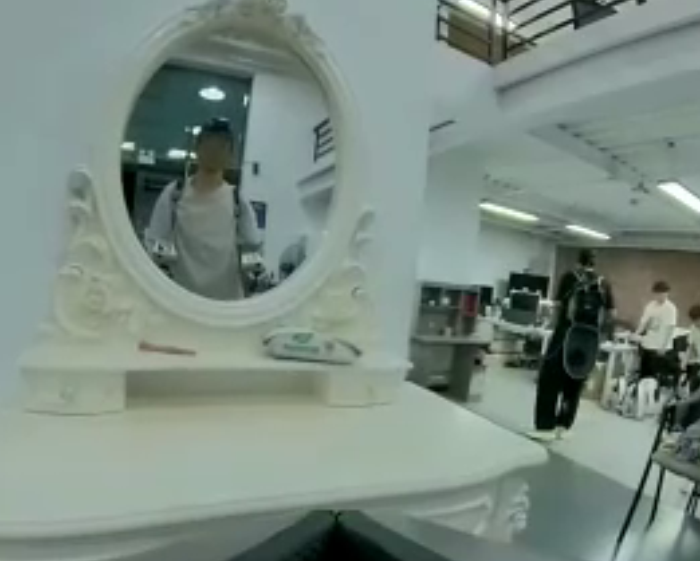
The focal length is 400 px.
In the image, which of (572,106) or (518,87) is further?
(518,87)

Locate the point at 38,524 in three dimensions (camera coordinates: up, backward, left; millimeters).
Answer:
(-236, -293, 306)

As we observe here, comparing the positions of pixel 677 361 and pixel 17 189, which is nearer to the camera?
pixel 17 189

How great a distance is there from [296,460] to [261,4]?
0.837 m

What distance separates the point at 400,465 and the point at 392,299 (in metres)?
0.469

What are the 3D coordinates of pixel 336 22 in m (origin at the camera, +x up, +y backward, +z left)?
(0.579, -0.841, 0.024)

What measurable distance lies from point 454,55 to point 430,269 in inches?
86.70

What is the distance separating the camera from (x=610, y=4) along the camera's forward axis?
2.581 m

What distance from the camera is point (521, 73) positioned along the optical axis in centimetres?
281.7

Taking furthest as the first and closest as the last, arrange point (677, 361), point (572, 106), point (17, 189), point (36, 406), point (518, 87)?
1. point (677, 361)
2. point (518, 87)
3. point (572, 106)
4. point (17, 189)
5. point (36, 406)

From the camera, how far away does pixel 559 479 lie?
208.3 centimetres

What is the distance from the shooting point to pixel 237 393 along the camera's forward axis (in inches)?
28.86

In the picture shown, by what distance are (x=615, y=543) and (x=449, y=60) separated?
320.0 centimetres

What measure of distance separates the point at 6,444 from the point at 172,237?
45.8 cm

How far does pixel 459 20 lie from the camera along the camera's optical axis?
3075 mm

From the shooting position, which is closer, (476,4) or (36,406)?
(36,406)

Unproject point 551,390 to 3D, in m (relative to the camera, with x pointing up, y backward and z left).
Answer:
(-0.851, -2.998, -1.613)

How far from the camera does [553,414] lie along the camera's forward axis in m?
2.992

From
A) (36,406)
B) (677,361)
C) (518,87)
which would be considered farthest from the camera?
(677,361)

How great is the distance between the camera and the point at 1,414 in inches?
19.47

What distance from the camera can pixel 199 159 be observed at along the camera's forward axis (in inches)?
29.65

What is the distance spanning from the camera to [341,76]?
839 millimetres

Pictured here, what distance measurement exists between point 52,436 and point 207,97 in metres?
0.666
